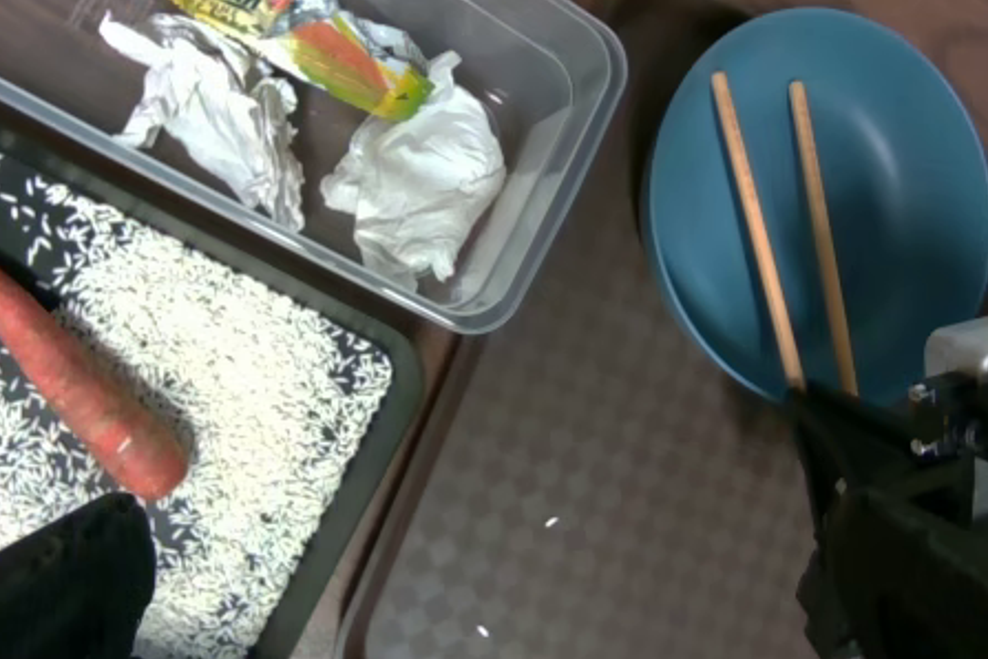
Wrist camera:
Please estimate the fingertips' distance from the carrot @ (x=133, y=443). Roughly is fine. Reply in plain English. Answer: 25 centimeters.
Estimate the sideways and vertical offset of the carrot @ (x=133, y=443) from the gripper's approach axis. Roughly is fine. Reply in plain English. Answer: Go 14 centimeters left and 12 centimeters down.
